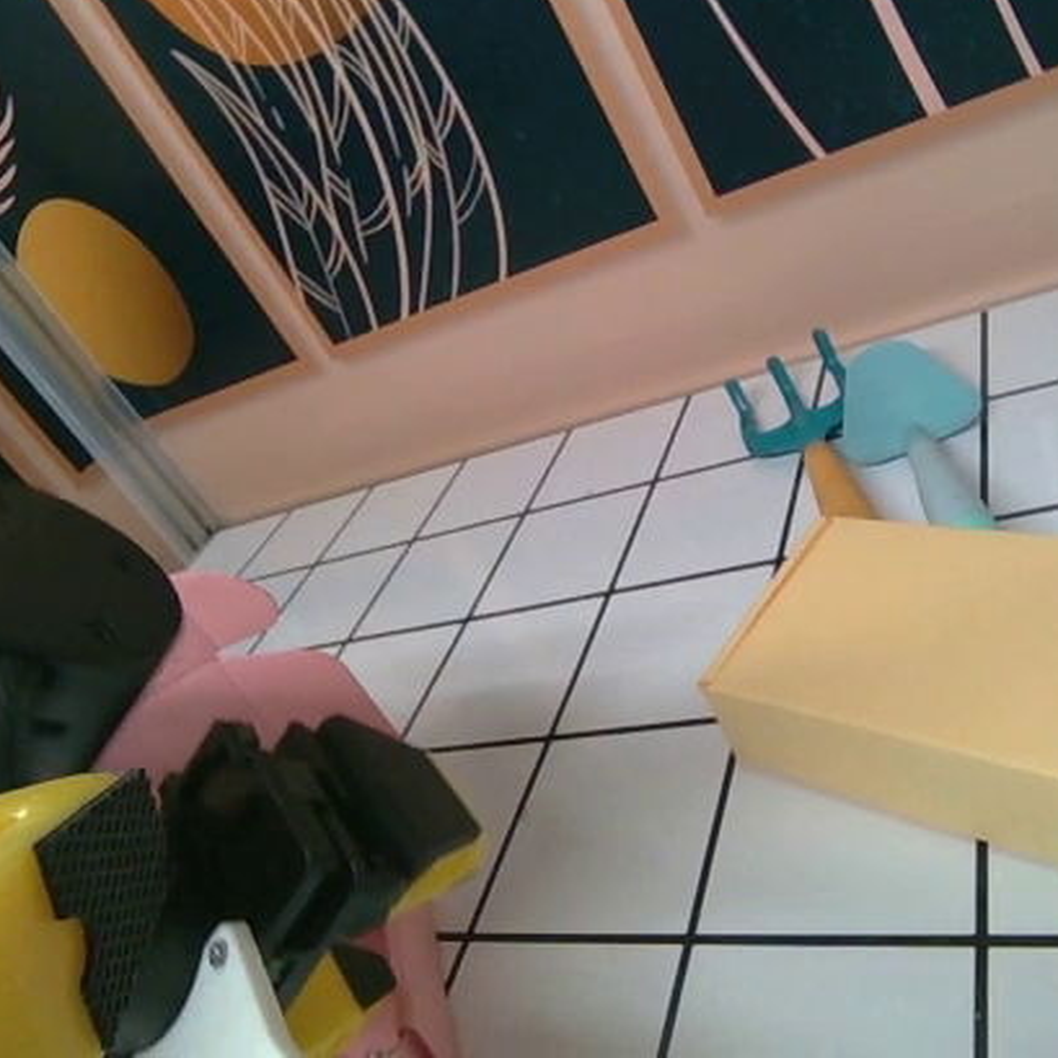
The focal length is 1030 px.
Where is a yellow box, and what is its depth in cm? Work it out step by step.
Position in the image: (940, 676)
Endpoints: (909, 818), (1001, 530)
Span in the image = √((1001 − 909)² + (818 − 530)²) = 302 px
Real span ≈ 11.0 cm
Depth = focal length × real span / span in the image = 1030 × 11.0 / 302 = 37.5 cm
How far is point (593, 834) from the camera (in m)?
0.419
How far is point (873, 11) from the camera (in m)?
0.571
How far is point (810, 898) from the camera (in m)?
0.346
